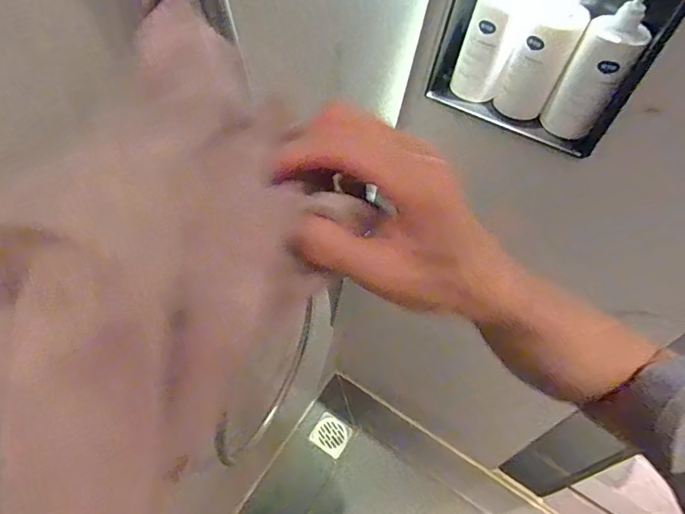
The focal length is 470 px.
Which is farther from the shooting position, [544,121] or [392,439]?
[392,439]

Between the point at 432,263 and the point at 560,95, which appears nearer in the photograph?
the point at 432,263

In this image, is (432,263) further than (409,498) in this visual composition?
No

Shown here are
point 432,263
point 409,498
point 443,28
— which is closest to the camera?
point 432,263

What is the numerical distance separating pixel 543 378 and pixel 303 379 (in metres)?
1.14

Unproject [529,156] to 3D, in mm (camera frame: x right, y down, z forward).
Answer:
(259, -143, 682)

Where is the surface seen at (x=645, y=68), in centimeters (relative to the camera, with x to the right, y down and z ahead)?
(33.3, -21.1, 54.8)

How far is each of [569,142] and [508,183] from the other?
0.325 feet

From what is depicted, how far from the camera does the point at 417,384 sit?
4.734 feet

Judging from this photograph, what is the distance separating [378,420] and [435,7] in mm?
1160

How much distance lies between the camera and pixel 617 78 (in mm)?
575

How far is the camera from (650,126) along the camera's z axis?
0.59 m

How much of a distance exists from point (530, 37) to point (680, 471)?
19.59 inches

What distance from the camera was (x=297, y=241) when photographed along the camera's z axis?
0.669 ft

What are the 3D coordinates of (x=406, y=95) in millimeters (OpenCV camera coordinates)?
(95, -243, 706)

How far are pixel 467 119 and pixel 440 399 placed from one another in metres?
0.96

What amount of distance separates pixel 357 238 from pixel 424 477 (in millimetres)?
1361

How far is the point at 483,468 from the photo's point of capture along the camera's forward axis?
4.566 feet

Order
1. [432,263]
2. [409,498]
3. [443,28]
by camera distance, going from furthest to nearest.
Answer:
1. [409,498]
2. [443,28]
3. [432,263]

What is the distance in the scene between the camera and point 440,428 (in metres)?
1.43

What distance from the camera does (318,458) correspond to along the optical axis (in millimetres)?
1361

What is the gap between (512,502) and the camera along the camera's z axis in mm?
1355

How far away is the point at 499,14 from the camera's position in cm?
59.4
